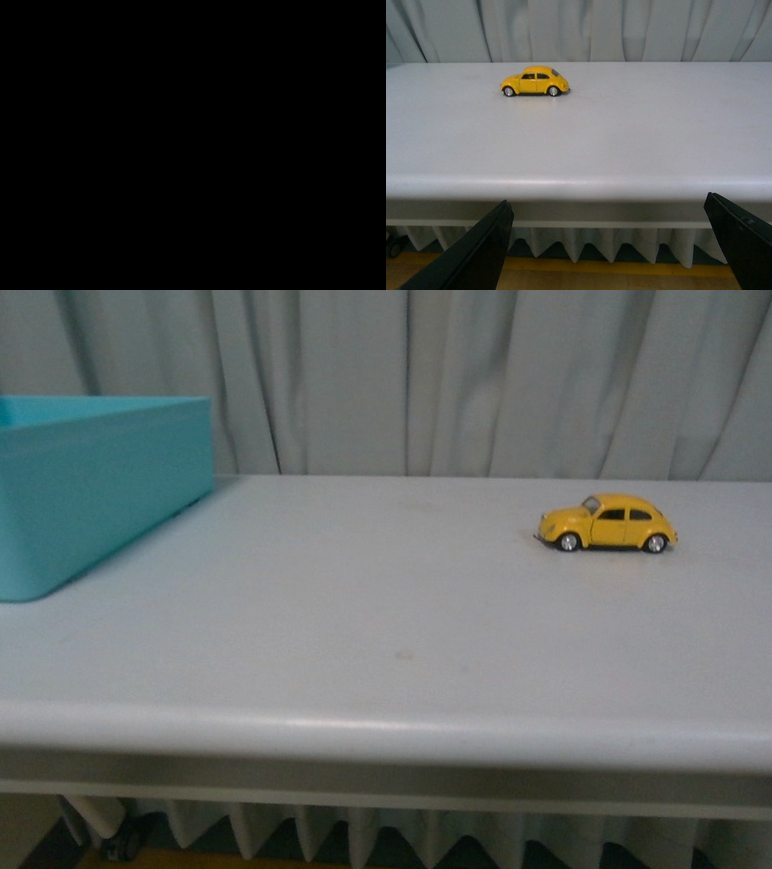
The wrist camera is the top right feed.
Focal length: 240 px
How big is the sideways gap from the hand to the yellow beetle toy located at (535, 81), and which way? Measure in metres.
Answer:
0.086 m left
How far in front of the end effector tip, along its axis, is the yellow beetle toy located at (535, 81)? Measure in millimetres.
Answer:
approx. 344 mm
